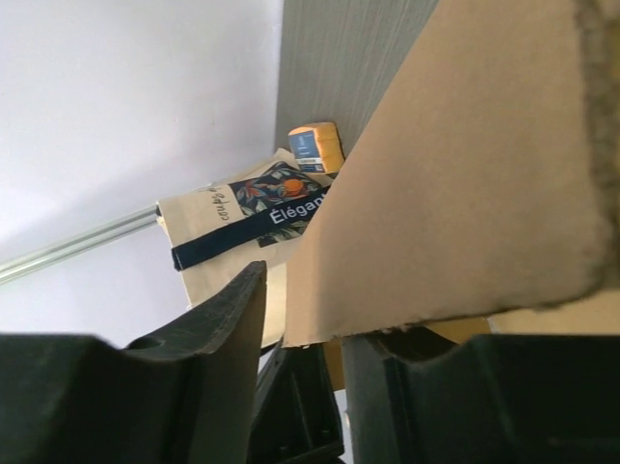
Say whether the spot at pixel [273, 280] sits closer to the lens than the spot at pixel [89, 152] does. Answer yes or no.
Answer: yes
Depth to the spot at pixel [65, 296], please. Round it.
Answer: 77 centimeters
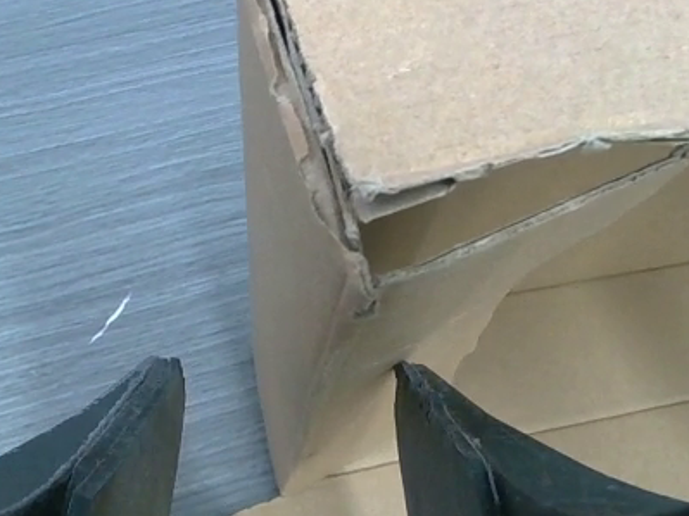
Say whether the spot at pixel [555, 78] sits closer to the lens than the spot at pixel [189, 221] does. Answer yes or no.
Answer: yes
Depth to the spot at pixel [442, 499], please. Round it.
Answer: 11 centimeters
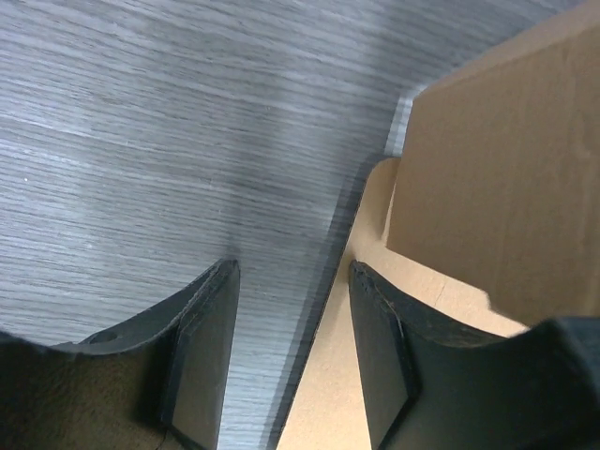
Say whether the spot at pixel [274, 270] sits closer to the lens than the spot at pixel [229, 285] does. Answer yes or no.
Answer: no
Depth to the spot at pixel [229, 327], please. Round it.
Answer: 13 centimeters
